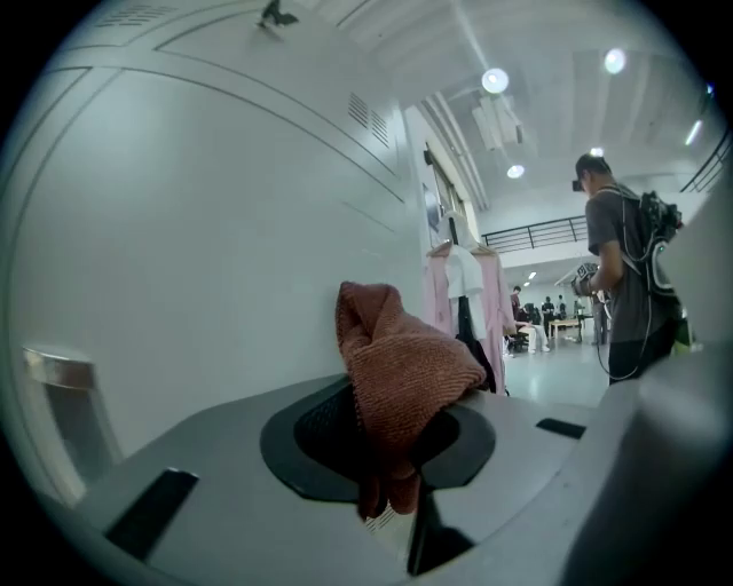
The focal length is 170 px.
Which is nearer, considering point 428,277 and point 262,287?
point 262,287

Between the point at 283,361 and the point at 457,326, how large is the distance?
93.0 cm

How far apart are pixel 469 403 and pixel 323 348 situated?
0.076 metres

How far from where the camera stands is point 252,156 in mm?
66

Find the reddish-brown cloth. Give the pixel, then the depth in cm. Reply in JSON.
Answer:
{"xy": [403, 365], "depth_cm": 7.7}

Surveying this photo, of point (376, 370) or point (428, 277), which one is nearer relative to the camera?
point (376, 370)

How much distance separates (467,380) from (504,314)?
3.587 feet

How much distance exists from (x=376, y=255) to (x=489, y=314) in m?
1.028

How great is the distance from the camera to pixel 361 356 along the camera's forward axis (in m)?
0.083

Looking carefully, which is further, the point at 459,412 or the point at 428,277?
the point at 428,277

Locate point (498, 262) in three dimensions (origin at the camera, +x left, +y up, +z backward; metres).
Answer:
(-0.812, 0.186, -0.917)

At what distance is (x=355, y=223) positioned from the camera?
0.391ft

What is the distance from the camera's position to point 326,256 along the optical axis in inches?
3.86

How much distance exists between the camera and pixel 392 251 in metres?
0.150

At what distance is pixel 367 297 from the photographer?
10.7 cm

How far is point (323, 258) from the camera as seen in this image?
0.096 meters

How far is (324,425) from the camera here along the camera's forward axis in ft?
0.217

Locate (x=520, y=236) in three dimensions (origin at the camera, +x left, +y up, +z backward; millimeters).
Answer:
(-4678, 1729, -4148)
